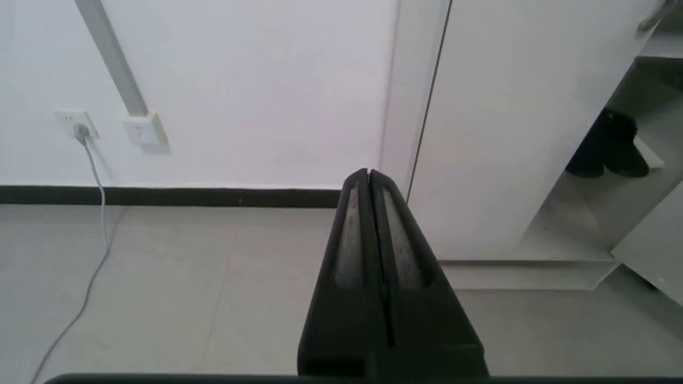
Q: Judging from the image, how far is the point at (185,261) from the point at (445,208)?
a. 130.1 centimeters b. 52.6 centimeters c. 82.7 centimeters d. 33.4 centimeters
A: b. 52.6 centimeters
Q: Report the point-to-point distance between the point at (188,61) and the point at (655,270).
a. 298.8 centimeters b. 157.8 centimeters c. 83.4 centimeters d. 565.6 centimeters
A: c. 83.4 centimeters
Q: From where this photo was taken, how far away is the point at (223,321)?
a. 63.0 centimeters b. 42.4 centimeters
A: a. 63.0 centimeters
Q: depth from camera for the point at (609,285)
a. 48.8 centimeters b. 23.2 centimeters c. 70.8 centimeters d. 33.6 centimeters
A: c. 70.8 centimeters
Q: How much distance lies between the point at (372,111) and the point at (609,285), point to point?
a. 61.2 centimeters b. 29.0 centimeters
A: a. 61.2 centimeters
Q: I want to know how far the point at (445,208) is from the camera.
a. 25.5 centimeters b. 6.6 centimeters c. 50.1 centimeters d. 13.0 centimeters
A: c. 50.1 centimeters
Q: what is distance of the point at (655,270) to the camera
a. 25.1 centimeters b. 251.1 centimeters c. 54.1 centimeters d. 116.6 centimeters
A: c. 54.1 centimeters
